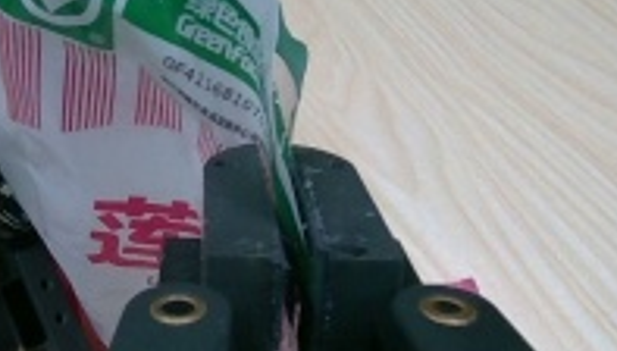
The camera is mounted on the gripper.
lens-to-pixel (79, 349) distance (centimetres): 17.9
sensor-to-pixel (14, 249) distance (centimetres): 17.9
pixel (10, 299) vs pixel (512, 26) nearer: pixel (10, 299)
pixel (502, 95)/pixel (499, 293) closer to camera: pixel (499, 293)
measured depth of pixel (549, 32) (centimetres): 38.4
